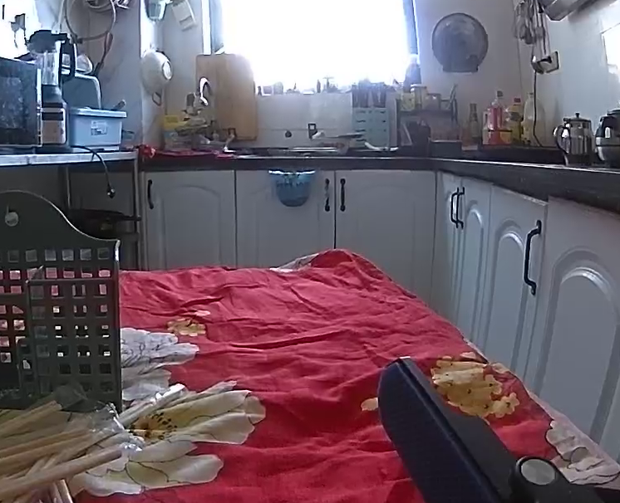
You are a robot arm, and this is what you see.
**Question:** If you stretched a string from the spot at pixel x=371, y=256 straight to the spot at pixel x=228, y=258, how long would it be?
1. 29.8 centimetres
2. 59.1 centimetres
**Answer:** 2

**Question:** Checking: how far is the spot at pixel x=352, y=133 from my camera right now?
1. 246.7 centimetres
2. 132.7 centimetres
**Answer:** 1

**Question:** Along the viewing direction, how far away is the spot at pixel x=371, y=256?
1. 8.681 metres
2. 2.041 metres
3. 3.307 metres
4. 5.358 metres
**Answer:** 2

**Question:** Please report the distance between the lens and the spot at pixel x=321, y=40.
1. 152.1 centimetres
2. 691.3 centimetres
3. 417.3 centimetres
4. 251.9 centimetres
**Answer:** 4

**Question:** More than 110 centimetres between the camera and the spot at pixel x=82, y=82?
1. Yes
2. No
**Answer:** 1

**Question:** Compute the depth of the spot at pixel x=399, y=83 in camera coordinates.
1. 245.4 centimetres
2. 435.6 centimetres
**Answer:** 1

